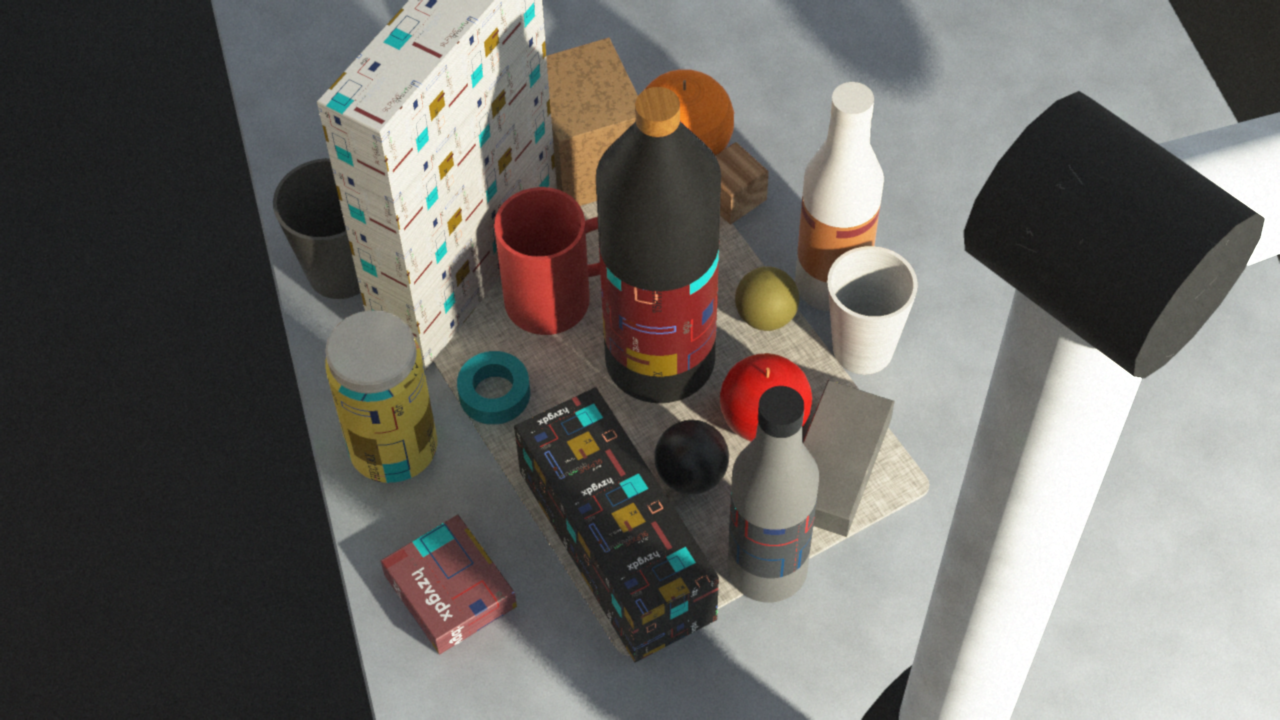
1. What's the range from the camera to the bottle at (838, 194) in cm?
around 151 cm
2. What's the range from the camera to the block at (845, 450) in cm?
around 152 cm
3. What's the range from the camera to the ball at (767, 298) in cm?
around 158 cm
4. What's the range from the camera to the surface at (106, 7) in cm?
around 264 cm
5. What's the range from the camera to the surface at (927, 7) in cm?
around 181 cm
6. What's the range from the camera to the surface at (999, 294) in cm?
around 164 cm
